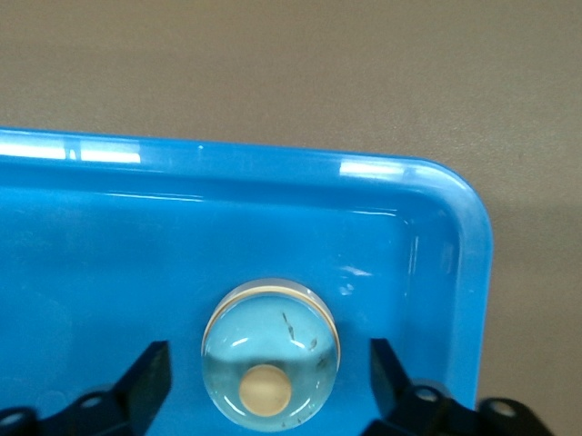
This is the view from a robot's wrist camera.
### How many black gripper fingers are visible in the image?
Two gripper fingers.

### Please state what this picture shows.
The picture shows a round, glossy object with a tan circular part lying in a blue tray, with black gripper fingers at the bottom of the view.

### Checking: how far is the point at (75, 22) from my camera right now?
165 millimeters

### Please tell me the depth of the point at (396, 127) as seen from the camera.
171 millimeters

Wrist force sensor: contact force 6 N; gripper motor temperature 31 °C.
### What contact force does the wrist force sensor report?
The wrist force sensor reports a contact force of 6 N.

### Camera distance of the point at (402, 383)?
115 millimeters

### Camera-to-point at (272, 351) range?
136 millimeters

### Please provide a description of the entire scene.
A glossy blue tray with rounded corners rests on a plain brownish surface. Inside the tray is a round, shiny, bluish object with a pale rim and a tan circular knob-like part. Black gripper fingers are visible along the lower edge of the image.

